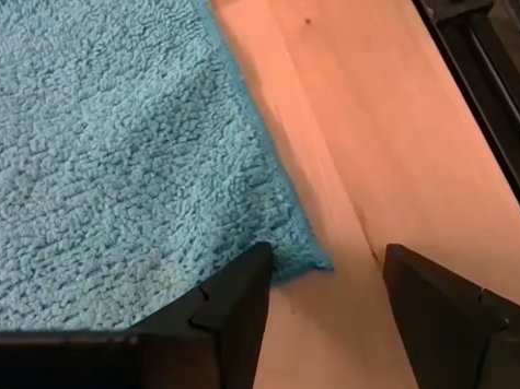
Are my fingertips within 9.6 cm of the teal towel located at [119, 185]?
yes
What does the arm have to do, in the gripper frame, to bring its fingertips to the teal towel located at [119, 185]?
left: 6.7 cm, up: 2.2 cm and forward: 1.0 cm
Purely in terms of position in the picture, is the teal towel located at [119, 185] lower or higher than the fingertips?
higher
